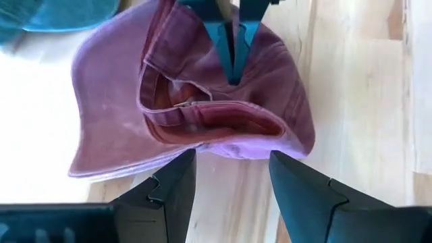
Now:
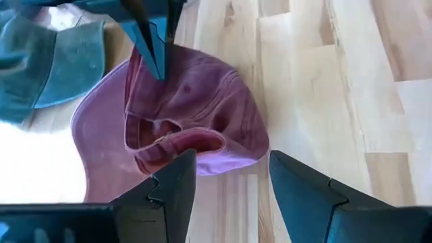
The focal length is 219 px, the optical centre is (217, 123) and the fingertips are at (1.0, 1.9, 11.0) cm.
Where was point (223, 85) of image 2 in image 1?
[266, 57]
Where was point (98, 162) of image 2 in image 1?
[99, 113]
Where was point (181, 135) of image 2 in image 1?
[214, 105]
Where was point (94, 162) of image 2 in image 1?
[93, 112]
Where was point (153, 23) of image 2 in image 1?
out of view
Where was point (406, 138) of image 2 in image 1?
out of view
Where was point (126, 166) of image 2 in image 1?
[133, 126]
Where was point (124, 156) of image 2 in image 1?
[132, 114]
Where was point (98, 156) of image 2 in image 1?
[98, 106]
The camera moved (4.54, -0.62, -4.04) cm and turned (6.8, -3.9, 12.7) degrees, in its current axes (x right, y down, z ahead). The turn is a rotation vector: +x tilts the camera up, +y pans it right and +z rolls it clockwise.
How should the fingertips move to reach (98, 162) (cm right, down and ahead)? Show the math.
Same point in image 1: (99, 113)
Lens distortion: small
Without the rotation = (99, 113) rotated by (-6.8, 3.9, -12.7) degrees = (120, 163)
Shift in x = 120 - 98 = 22 px
Pixels from centre = 120 - 217 = -97 px
Depth = (focal length * move right - pixels from centre * move ahead) / shift = (219 * 4.54 - (-97) * (-4.04)) / 22 = (994.26 - 391.88) / 22 = 602.38 / 22 = 27.4 cm
Right of the camera = (x - centre x) * depth / focal length = (98 - 217) * 27.4 / 219 = -14.9 cm
Down from the camera = (y - centre y) * depth / focal length = (162 - 123) * 27.4 / 219 = 4.9 cm
From the fingertips = (right, down, depth) - fingertips = (-14.9, 4.9, 27.4) - (1.0, 1.9, 11.0) = (-15.9, 3.0, 16.4) cm
Would the fingertips close on that exact spot? no
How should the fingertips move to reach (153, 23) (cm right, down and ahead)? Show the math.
Same point in image 1: out of view, so can't triangulate
Depth ≈ 18.6 cm
Right of the camera = (x - centre x) * depth / focal length = (153 - 217) * 18.6 / 219 = -5.4 cm
Down from the camera = (y - centre y) * depth / focal length = (23 - 123) * 18.6 / 219 = -8.5 cm
From the fingertips = (right, down, depth) - fingertips = (-5.4, -8.5, 18.6) - (1.0, 1.9, 11.0) = (-6.4, -10.4, 7.6) cm
Would the fingertips close on that exact spot? no
